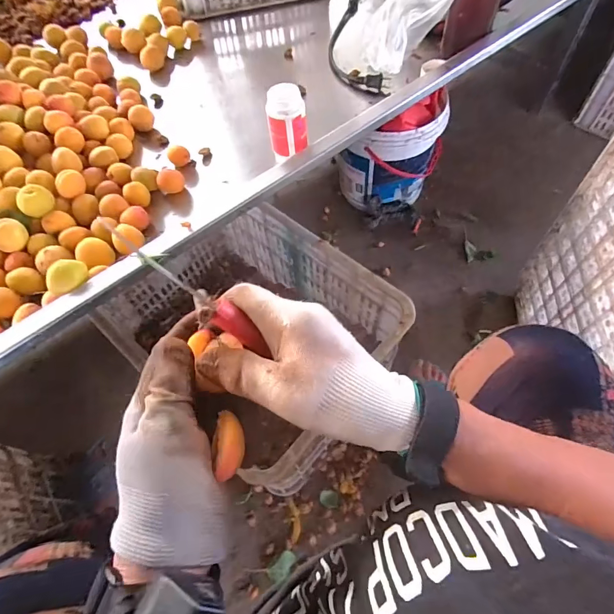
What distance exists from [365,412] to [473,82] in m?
1.293

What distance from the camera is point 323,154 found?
0.545 m

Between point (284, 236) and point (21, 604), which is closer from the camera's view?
point (21, 604)

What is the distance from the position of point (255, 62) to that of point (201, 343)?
880 millimetres

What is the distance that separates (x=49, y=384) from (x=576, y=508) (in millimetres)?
1038

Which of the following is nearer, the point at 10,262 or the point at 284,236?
the point at 10,262

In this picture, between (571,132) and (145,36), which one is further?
(571,132)

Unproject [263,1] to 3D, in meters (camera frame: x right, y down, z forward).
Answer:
(-0.090, -0.636, 0.830)

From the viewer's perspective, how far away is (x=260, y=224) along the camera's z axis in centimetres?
77.7

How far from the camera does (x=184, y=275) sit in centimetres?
92.0

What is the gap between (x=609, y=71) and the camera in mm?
960

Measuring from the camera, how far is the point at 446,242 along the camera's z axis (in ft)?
3.141

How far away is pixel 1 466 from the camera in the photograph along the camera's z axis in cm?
64.0

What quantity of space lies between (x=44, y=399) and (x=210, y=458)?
89.5cm

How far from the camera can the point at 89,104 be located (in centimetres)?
65.7

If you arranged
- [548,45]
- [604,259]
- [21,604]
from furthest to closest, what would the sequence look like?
[548,45] > [604,259] > [21,604]

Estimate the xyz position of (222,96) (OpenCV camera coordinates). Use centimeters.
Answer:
(-20.1, -50.2, 95.0)

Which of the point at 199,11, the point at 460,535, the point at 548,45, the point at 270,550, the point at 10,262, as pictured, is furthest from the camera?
the point at 548,45

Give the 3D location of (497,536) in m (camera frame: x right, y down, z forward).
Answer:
(0.093, 0.112, 0.195)

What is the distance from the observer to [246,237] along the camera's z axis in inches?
34.44

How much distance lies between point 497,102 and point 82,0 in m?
1.097

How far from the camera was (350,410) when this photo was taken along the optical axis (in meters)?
0.222

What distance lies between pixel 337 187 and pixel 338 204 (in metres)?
0.055
